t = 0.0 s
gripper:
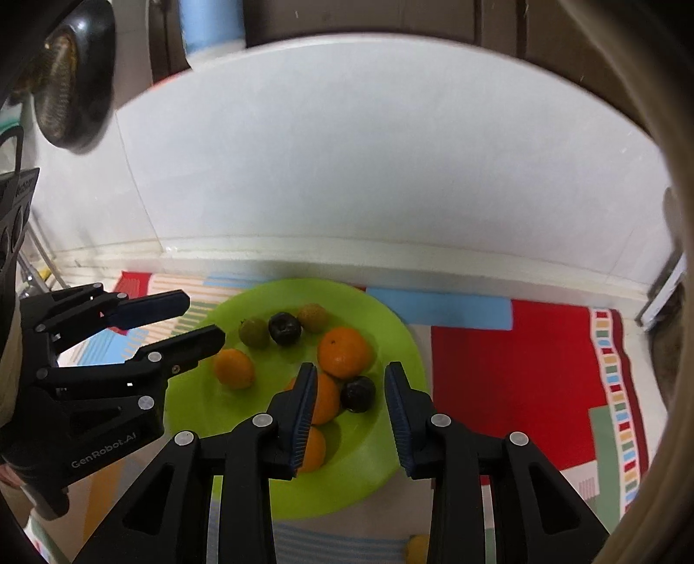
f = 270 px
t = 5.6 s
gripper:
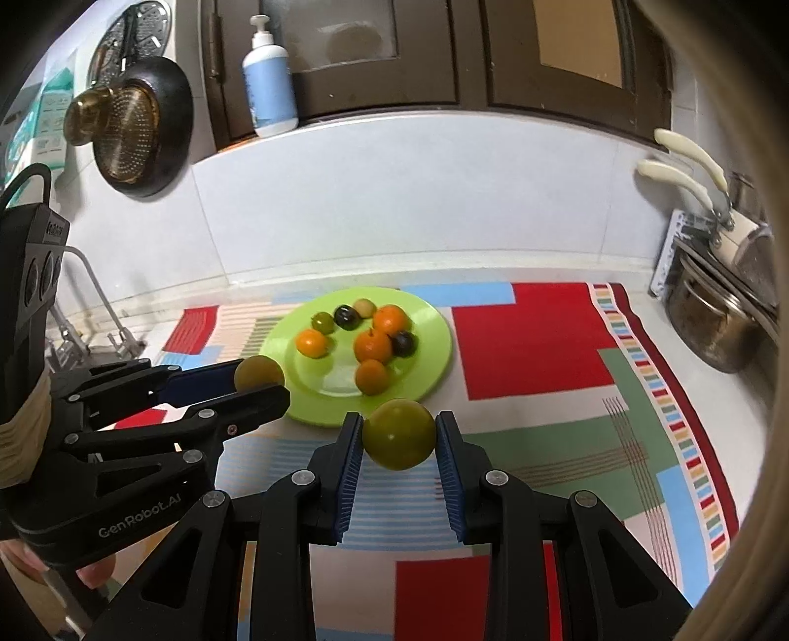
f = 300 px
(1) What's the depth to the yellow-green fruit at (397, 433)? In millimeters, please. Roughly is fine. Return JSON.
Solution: {"answer_mm": 105}
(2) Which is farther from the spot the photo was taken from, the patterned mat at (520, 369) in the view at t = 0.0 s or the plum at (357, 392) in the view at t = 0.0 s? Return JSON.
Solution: {"answer": "patterned mat"}
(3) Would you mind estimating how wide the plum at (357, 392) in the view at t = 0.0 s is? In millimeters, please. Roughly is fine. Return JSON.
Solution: {"answer_mm": 25}
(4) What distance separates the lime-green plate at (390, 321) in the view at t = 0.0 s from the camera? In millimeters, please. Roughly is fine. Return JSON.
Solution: {"answer_mm": 232}
